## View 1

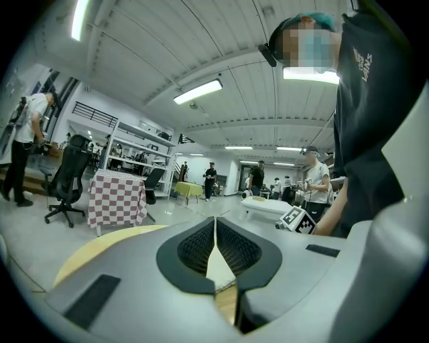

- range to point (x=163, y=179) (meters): 3.41
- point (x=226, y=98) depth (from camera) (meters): 2.21
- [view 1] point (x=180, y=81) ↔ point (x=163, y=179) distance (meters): 3.07
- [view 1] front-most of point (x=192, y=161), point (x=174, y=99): point (x=174, y=99)
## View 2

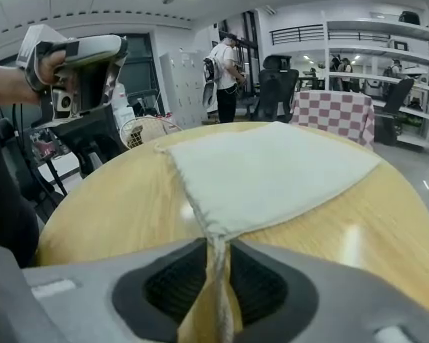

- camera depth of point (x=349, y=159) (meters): 0.20
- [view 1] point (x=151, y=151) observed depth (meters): 2.61
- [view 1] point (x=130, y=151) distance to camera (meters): 6.03
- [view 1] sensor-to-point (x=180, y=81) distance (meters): 1.59
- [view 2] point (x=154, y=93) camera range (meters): 3.47
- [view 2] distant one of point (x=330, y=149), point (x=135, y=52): point (x=135, y=52)
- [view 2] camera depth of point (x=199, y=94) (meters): 3.66
